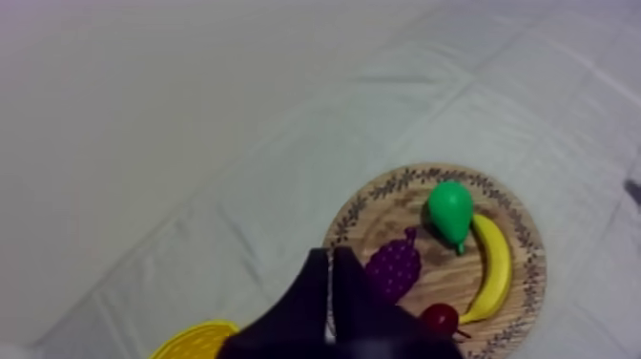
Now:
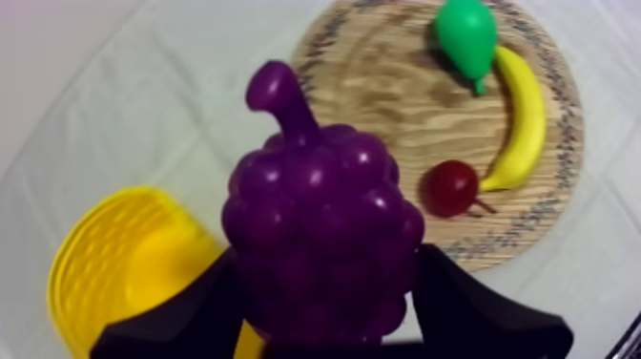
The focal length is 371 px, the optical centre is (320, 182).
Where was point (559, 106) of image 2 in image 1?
[525, 251]
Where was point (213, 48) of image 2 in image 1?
[266, 224]
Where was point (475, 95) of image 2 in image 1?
[458, 254]
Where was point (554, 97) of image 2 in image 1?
[521, 245]
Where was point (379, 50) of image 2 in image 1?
[388, 227]
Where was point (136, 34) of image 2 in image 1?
[205, 206]
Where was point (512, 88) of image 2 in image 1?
[485, 244]
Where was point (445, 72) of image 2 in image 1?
[436, 239]
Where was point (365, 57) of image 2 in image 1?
[378, 233]
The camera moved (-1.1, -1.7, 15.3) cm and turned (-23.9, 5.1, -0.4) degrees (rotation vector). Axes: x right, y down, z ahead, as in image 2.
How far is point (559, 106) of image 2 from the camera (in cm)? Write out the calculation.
In image 1: (525, 251)
Lens distortion: too large to triangulate
Estimated depth ≈ 33.6 cm
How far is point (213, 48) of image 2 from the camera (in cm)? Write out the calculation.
In image 1: (266, 224)
Lens distortion: too large to triangulate
Estimated depth ≈ 40.3 cm
